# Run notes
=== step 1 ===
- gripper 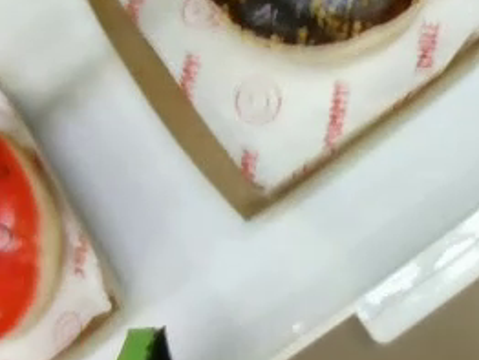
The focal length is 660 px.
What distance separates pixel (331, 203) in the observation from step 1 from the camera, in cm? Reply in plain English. Estimated at 25.3 centimetres.
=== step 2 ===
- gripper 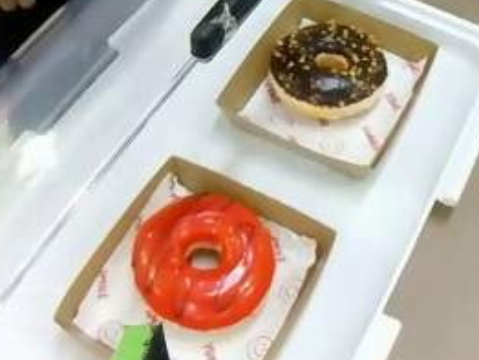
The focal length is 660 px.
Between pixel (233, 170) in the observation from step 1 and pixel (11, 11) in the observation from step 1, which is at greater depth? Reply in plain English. It would be pixel (11, 11) in the observation from step 1.
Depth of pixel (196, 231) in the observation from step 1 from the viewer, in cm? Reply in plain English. Roughly 26.7 centimetres.
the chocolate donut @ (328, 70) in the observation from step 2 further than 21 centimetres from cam yes
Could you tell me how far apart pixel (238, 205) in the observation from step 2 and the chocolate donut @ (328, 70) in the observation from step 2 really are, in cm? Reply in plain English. My estimate is 14.7 centimetres.
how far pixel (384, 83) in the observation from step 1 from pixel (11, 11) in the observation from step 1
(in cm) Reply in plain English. Roughly 18.0 centimetres in a straight line.
